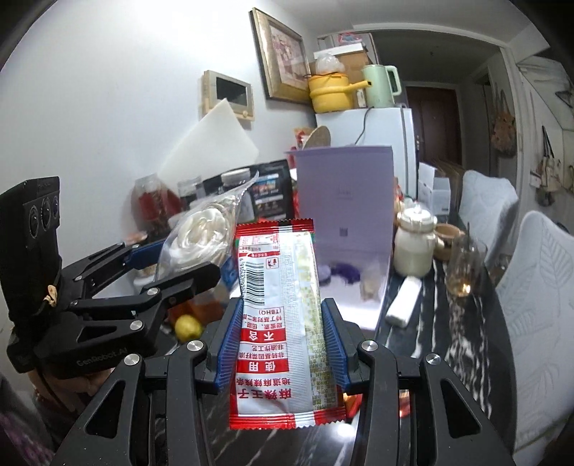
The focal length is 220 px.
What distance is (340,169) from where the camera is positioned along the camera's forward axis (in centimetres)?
44.3

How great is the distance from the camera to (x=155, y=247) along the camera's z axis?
167mm

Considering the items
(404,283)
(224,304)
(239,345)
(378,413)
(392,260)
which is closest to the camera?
(378,413)

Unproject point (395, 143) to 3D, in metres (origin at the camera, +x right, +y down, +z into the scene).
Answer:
(0.559, -0.498, 0.905)

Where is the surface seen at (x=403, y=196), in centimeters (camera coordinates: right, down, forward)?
(49.8, -20.1, 80.2)

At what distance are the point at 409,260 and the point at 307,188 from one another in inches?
11.14

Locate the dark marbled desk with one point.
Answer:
[476, 352]

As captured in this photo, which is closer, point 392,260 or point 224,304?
point 224,304

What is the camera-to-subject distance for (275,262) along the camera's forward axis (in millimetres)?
136

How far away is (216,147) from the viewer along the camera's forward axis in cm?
58.1

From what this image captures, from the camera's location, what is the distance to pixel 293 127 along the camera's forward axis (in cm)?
99.9

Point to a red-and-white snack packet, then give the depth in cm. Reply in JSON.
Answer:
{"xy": [278, 319], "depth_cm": 11.2}

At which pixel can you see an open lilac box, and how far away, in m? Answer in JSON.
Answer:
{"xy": [344, 201], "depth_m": 0.464}

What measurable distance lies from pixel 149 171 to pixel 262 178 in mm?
283

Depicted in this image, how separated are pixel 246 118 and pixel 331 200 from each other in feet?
1.506

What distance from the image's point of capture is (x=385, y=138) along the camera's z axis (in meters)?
0.919

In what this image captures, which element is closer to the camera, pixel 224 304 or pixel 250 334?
pixel 250 334

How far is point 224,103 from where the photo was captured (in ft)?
1.847

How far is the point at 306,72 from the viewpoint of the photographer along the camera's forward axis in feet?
3.232

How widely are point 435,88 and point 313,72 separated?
10.174 feet
